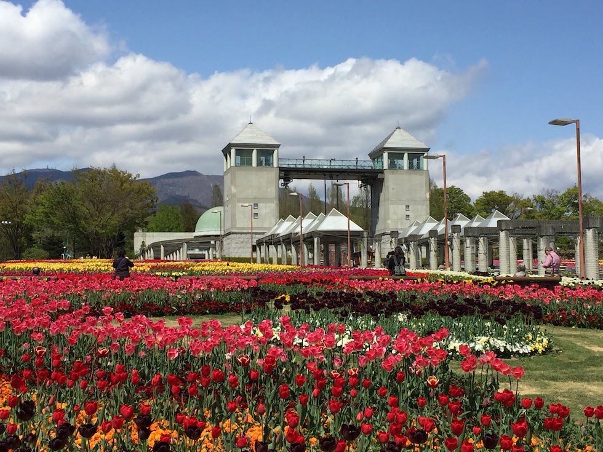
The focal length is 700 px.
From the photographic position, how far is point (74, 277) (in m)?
22.0

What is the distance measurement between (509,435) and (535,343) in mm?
5449

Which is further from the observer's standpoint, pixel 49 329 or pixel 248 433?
pixel 49 329

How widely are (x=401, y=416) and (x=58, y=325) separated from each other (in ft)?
14.5

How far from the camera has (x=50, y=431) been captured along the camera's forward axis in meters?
5.05

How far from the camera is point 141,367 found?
699 cm

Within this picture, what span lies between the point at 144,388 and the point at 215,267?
32.7 metres

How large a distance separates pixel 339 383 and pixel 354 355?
287 cm

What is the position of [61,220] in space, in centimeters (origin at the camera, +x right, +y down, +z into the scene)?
(-2449, -56, 7112)

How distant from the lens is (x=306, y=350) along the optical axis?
6.36 metres

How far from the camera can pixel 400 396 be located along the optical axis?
6.02m

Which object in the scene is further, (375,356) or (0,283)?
(0,283)

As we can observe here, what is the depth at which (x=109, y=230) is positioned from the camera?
238ft

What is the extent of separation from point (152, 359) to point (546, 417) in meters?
3.78

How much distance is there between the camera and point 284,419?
548 centimetres

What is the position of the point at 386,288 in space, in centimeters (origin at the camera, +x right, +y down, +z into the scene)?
(219, 161, 1805)

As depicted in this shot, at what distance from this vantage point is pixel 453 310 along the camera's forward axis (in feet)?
39.5

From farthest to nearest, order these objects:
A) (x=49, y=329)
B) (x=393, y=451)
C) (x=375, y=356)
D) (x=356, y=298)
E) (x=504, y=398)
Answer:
(x=356, y=298), (x=49, y=329), (x=375, y=356), (x=504, y=398), (x=393, y=451)

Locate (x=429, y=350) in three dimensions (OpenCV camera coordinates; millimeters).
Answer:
(1154, 1124, 6277)

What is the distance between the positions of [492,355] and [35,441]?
365 centimetres

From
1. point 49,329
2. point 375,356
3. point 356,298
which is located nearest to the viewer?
point 375,356

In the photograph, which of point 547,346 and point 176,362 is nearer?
point 176,362

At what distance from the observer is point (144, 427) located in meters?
4.22
